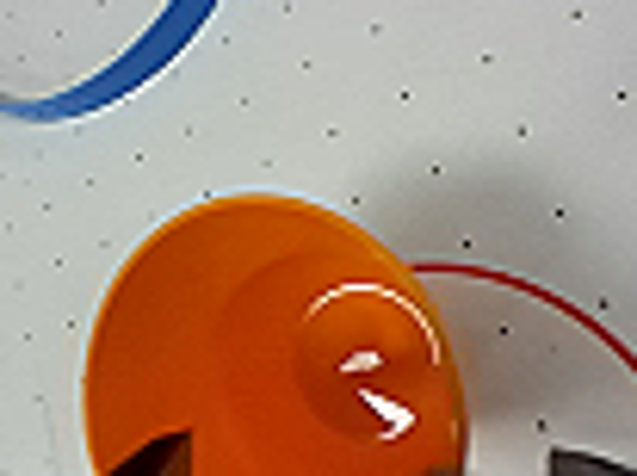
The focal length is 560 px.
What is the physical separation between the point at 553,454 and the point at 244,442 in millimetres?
86

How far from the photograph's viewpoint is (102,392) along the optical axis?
120 mm

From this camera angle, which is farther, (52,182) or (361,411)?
(52,182)

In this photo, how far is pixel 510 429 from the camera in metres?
0.157

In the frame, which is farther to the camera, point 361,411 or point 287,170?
point 287,170

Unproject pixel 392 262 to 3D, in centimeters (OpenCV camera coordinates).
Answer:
(1.3, 0.4, 10.3)

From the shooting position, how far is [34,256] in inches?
9.32

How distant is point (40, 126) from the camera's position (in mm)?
242

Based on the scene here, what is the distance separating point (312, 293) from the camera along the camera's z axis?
173 millimetres

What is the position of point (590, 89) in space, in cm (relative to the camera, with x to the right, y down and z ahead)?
(7.4, -4.1, 15.6)

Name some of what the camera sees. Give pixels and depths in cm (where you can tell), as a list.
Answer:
- orange bowl (262, 343): 16.7 cm
- red ring (609, 349)
- dotted white tabletop (541, 83): 16.1 cm
- blue ring (77, 71)

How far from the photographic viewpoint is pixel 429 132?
6.78 inches

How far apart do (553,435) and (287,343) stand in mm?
77

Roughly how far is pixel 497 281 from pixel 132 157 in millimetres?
144

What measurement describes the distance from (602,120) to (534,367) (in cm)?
6.9

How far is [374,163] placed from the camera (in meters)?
0.179

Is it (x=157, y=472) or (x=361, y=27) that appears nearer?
(x=157, y=472)

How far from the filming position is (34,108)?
0.225 metres
